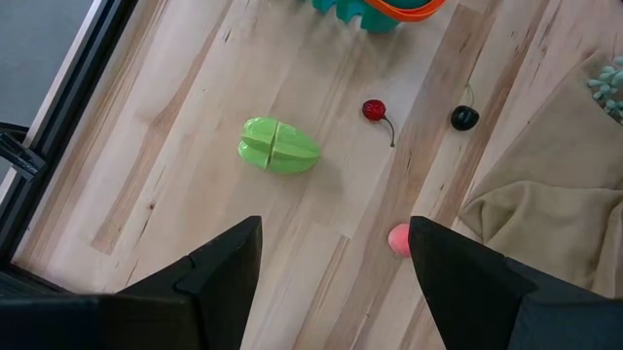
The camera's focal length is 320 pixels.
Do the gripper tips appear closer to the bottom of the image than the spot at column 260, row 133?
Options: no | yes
yes
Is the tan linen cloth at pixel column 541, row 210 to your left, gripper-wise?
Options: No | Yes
No
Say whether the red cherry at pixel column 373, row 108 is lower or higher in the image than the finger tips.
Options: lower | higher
higher
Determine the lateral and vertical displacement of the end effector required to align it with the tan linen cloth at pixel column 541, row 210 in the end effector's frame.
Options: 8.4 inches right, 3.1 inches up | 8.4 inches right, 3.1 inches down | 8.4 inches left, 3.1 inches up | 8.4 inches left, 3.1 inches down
8.4 inches right, 3.1 inches down
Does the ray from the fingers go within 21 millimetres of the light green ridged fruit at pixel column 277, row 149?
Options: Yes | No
No
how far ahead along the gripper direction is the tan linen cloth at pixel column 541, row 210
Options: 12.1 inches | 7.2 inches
7.2 inches
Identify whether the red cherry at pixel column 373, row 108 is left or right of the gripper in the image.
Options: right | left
right
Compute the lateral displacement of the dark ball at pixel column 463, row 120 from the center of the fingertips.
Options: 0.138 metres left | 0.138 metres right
0.138 metres right
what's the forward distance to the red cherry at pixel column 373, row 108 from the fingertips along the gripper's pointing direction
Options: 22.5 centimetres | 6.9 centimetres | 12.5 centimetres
22.5 centimetres
